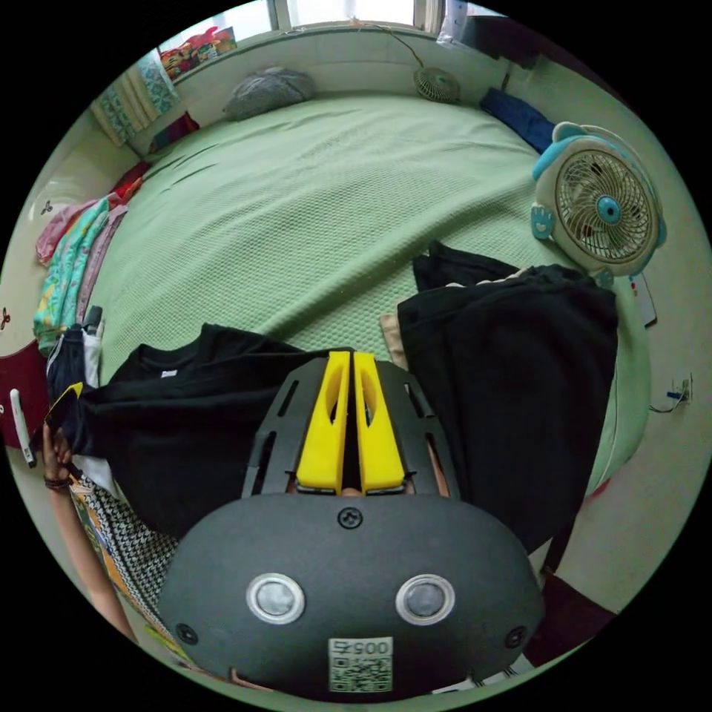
Prompt: Range to the spot at pixel (318, 294)?
Response: 211 mm or so.

Prompt: what is distance of the spot at pixel (320, 314) to the camera
Response: Its depth is about 219 mm.

Prompt: Depth estimate for the spot at pixel (489, 437), please.
Response: Roughly 131 mm from the viewpoint.

Prompt: How far from the spot at pixel (320, 314) is the spot at pixel (489, 437)?
Response: Looks like 196 mm.

